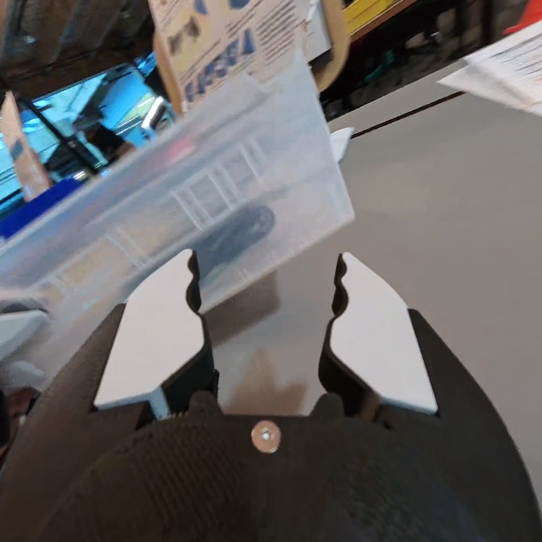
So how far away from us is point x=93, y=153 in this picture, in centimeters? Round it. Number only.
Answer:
463
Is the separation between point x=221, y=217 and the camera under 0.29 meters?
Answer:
Yes.
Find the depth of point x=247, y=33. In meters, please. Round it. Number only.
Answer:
0.36
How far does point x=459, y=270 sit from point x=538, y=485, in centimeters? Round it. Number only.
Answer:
13
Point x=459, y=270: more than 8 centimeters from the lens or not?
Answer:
Yes.
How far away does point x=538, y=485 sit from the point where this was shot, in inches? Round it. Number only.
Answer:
4
